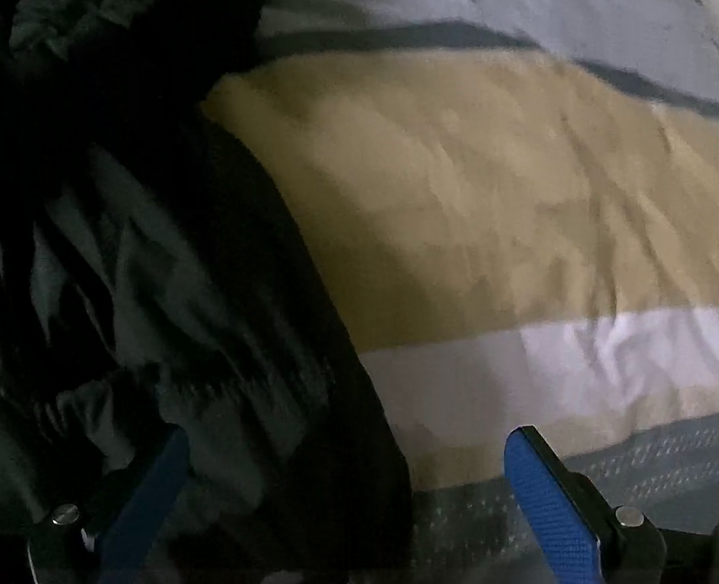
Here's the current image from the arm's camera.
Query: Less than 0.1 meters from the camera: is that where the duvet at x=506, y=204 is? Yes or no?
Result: no
